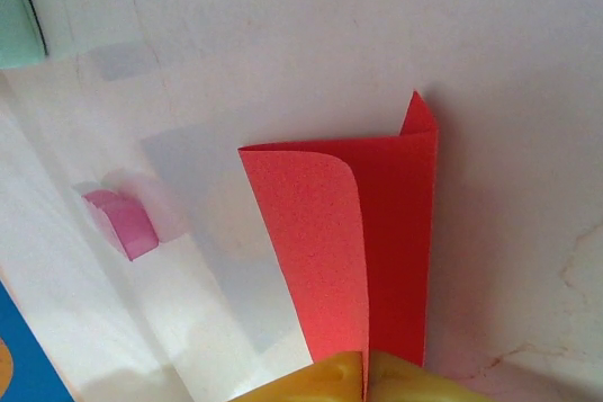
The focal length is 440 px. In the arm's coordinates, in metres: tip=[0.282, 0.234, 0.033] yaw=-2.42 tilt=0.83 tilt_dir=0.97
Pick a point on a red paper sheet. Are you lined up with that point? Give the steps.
Red paper sheet: at (345, 204)
Where the gripper would land if it went straight down: (406, 339)
Error right in the image ~ -0.027 m
Error up in the image ~ 0.021 m
Image right, in the arm's axes = (cos(yaw), sin(yaw)) = (cos(-2.42), sin(-2.42)) = (-0.751, -0.661)
Image up, in the arm's axes = (-sin(yaw), cos(yaw)) = (0.661, -0.751)
Move = error right * image right + error up * image up = -0.027 * (-0.751, -0.661) + 0.021 * (0.661, -0.751) = (0.034, 0.002) m
Target = tip + move = (0.282, 0.234) + (0.034, 0.002) = (0.316, 0.236) m
Distance to move = sqrt(0.034**2 + 0.002**2) = 0.034 m
Lined up (within 0.02 m)? 0.034 >= 0.02, so no
